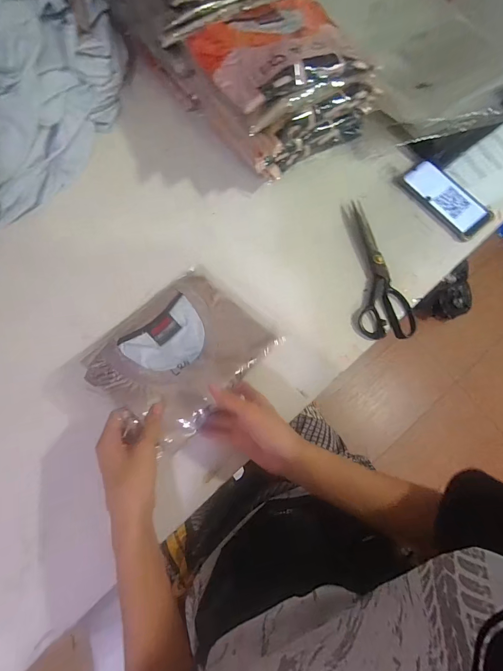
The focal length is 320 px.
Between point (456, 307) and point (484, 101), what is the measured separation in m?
0.990

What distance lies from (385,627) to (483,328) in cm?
147.6

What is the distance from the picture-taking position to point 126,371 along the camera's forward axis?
429 mm

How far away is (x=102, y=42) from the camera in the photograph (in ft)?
1.675

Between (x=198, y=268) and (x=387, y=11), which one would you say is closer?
(x=198, y=268)

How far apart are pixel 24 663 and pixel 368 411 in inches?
47.26

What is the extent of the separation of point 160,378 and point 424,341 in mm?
1311

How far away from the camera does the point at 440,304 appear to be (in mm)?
1343

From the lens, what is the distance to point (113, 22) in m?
0.530

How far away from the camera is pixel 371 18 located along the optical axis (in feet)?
2.035

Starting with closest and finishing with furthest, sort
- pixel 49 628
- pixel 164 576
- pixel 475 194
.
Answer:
1. pixel 164 576
2. pixel 49 628
3. pixel 475 194

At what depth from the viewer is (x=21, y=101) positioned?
49.1cm

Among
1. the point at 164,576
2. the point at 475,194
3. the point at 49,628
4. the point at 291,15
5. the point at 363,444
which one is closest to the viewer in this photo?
the point at 164,576

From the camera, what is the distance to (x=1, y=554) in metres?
0.408

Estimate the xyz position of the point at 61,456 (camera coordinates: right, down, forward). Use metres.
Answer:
(-0.255, 0.161, 0.448)

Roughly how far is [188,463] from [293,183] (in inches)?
19.70

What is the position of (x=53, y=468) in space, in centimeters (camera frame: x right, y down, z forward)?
(-26.0, 17.4, 44.1)

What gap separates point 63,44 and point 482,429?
173.6 cm

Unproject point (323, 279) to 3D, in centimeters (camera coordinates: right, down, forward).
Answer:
(12.1, -9.5, 53.6)

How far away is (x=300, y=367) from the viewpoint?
1.588 ft

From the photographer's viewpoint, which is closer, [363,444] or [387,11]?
[387,11]

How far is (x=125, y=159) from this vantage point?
565mm
